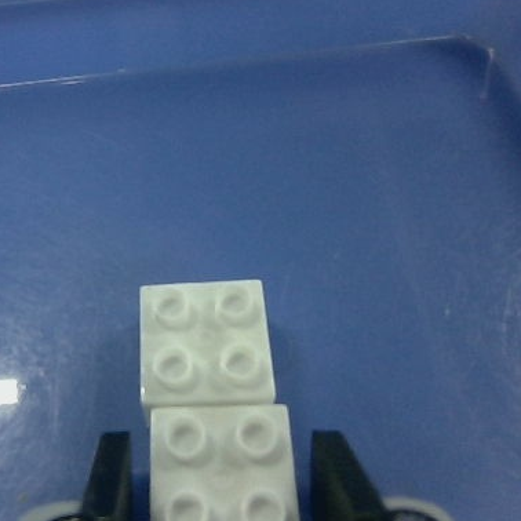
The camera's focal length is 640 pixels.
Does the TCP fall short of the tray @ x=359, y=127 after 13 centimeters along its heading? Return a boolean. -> false
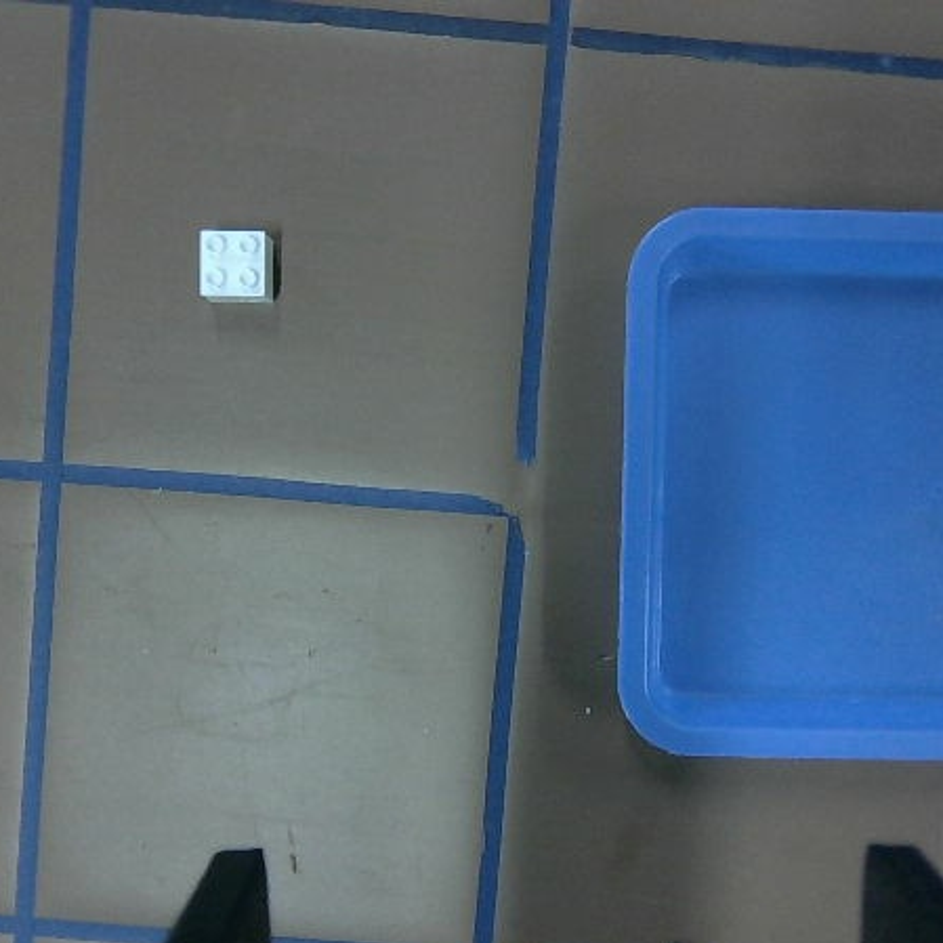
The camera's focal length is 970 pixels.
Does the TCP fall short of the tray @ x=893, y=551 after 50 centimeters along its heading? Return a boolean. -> false
